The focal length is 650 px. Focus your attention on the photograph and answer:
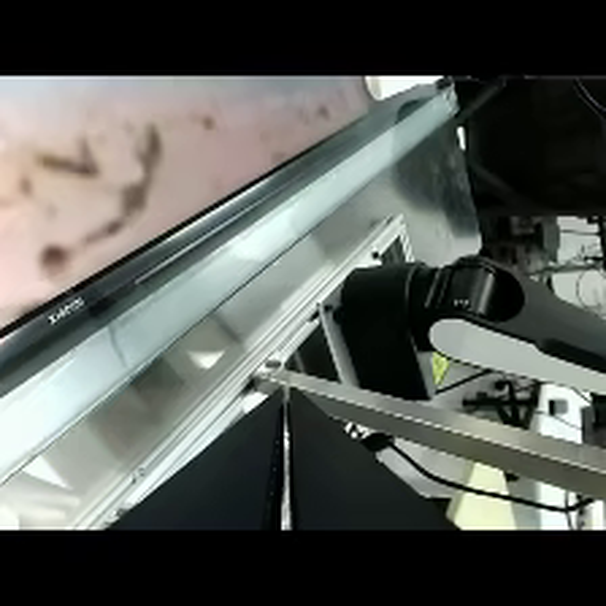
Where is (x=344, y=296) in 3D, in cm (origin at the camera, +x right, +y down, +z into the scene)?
(6.3, -1.7, 65.3)

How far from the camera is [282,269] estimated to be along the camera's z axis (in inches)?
23.94

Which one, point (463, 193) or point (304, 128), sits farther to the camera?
point (463, 193)

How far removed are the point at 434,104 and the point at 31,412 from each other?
2.596 ft

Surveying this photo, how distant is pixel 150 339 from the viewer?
1.499 feet

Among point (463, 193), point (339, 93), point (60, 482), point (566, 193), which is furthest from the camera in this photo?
point (566, 193)

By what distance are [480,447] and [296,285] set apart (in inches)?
11.61

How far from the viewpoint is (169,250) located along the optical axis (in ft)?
1.628

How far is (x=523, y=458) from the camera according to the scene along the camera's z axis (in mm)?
351

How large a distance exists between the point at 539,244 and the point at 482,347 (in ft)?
4.779

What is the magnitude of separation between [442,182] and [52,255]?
0.714m

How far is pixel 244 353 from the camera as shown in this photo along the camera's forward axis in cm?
54.4

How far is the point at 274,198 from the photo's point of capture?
0.618 metres

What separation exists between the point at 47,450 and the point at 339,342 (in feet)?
1.094

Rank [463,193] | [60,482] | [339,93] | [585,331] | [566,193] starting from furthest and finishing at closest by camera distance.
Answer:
[566,193], [463,193], [339,93], [585,331], [60,482]

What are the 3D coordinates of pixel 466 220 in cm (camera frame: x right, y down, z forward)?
(30.5, -15.4, 107.8)

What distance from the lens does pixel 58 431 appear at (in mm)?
388

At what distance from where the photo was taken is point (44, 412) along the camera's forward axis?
38.2 centimetres

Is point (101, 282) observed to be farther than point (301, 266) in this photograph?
No

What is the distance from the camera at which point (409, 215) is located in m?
0.875

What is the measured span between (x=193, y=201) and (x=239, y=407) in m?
0.171

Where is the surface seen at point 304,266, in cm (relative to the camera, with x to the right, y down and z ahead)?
(2.1, -4.6, 64.1)

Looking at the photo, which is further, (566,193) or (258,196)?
(566,193)
